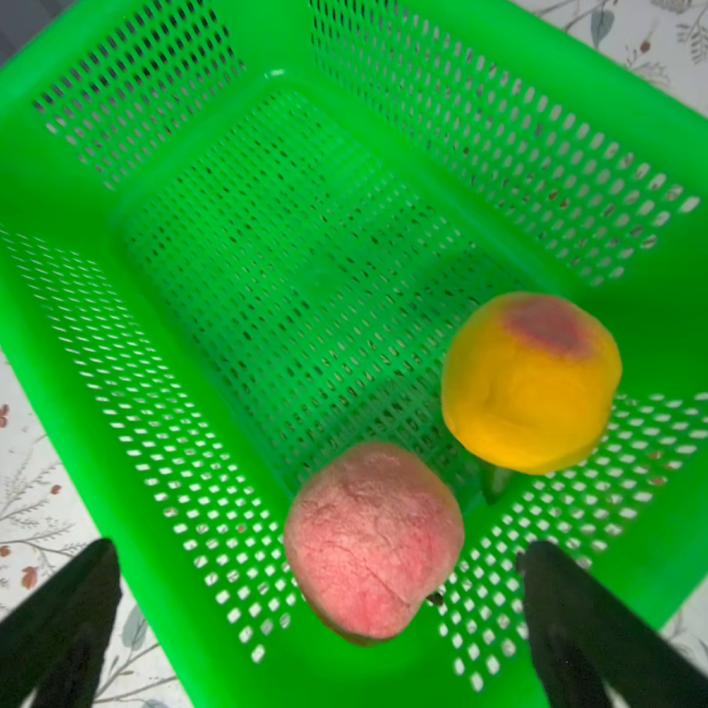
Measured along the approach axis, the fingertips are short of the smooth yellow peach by 7.6 centimeters.
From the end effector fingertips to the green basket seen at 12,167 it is 27.4 centimeters.
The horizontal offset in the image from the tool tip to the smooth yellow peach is 7.8 centimeters right.
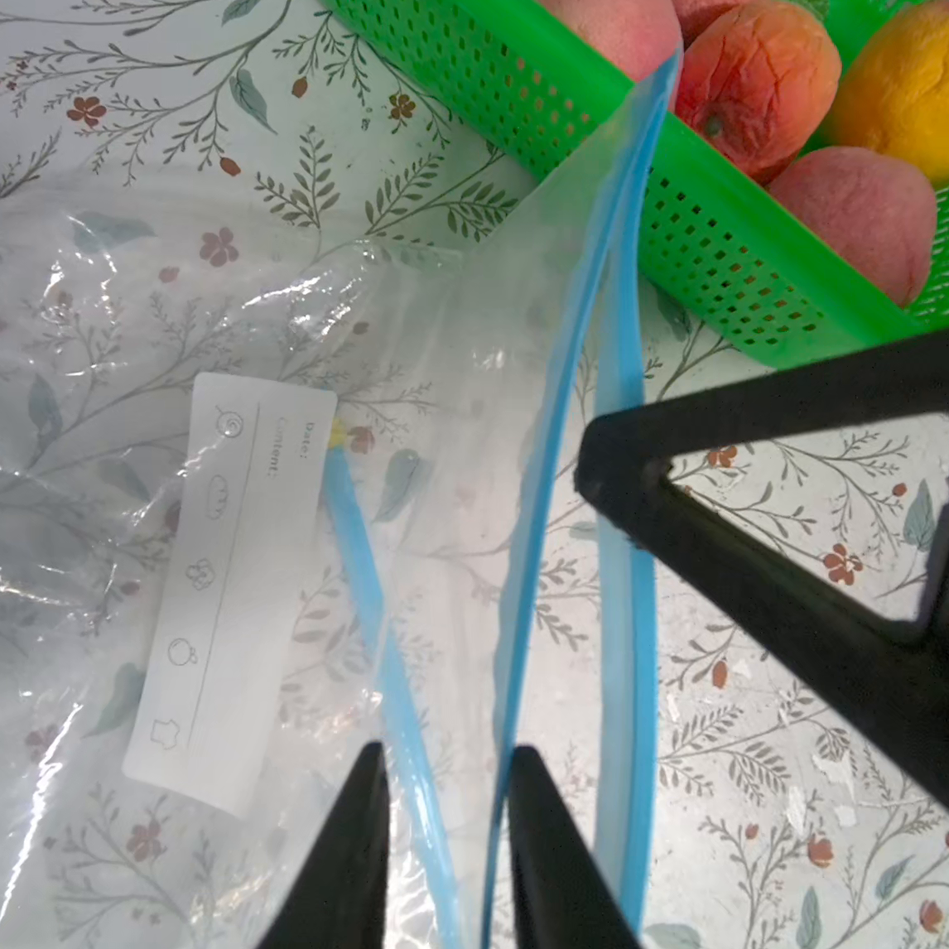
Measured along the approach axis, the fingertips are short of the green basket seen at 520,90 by 18.8 centimeters.
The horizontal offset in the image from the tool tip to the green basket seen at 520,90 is 2.6 centimeters right.
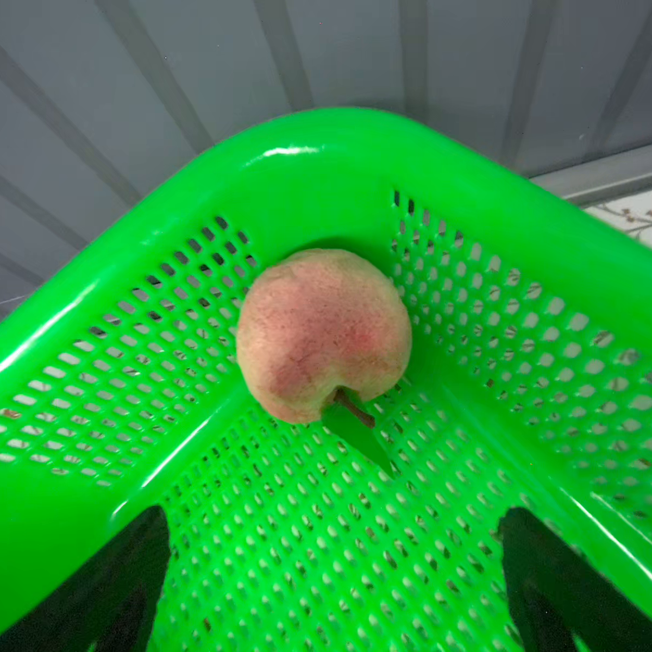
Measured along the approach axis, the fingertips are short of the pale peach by 5.1 centimeters.
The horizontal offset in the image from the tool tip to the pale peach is 0.7 centimeters left.
